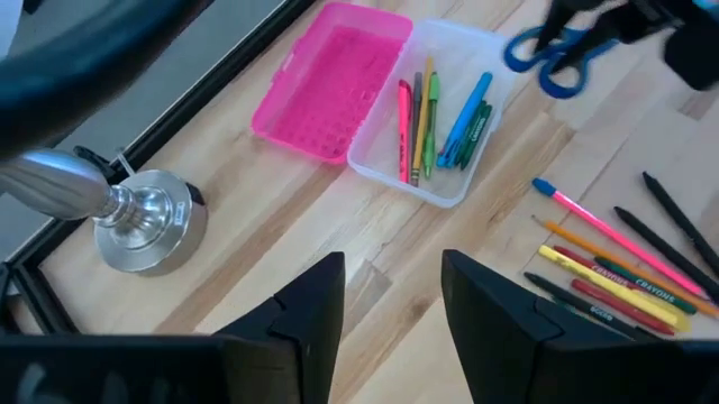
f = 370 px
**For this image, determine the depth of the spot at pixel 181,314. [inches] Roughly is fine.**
Somewhere near 16 in.

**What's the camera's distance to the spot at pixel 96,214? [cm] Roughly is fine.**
36 cm, roughly.

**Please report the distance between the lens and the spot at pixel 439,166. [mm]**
406 mm or so.

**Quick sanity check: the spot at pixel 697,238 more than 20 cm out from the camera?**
Yes.

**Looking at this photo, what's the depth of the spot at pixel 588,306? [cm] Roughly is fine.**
I'd estimate 34 cm.

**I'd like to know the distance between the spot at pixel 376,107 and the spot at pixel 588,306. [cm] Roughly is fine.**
Around 29 cm, point to point.

